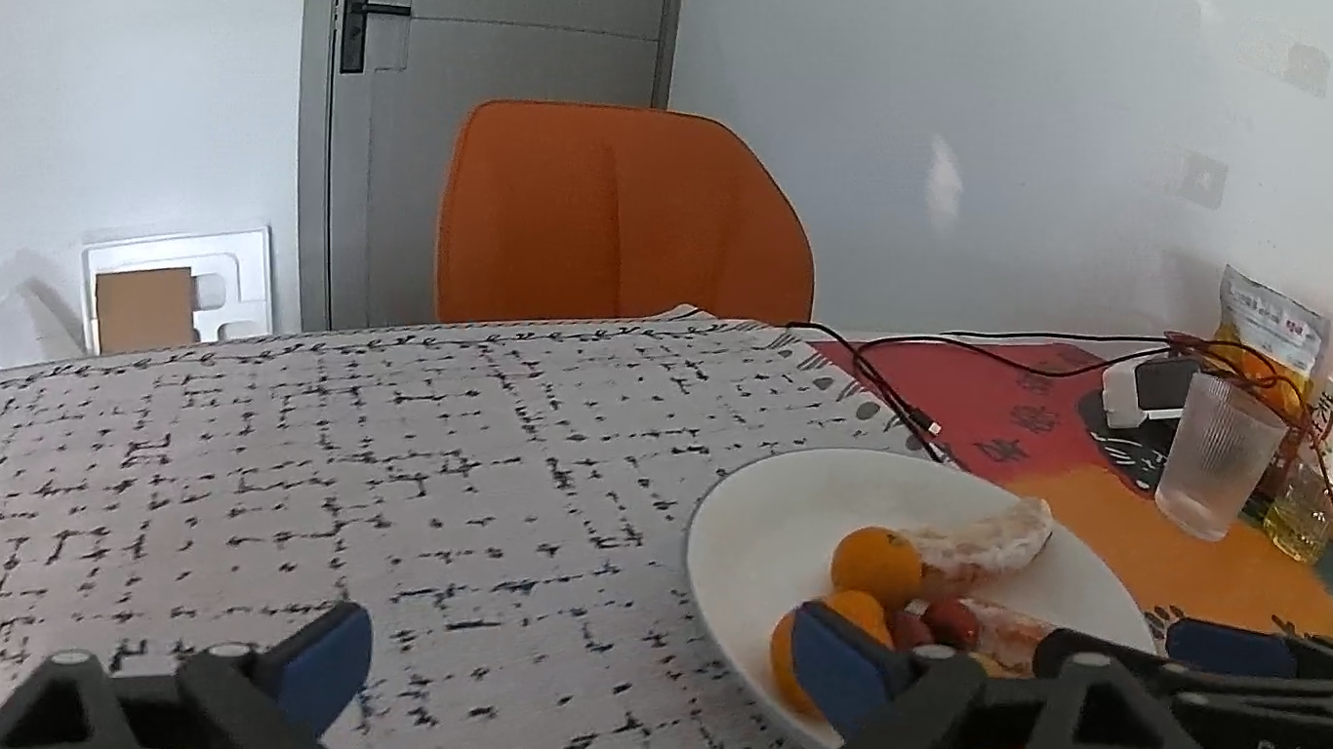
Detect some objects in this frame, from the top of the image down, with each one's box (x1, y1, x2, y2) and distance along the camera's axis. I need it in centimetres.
orange chair: [436, 101, 813, 324]; 73.7 cm
brown cardboard piece: [95, 268, 196, 354]; 138.8 cm
white power adapter: [1103, 351, 1201, 430]; 49.9 cm
orange fruit: [830, 527, 922, 611]; 26.5 cm
red fruit: [922, 599, 981, 651]; 24.6 cm
orange fruit: [770, 609, 821, 718]; 22.7 cm
red fruit: [888, 611, 935, 651]; 24.1 cm

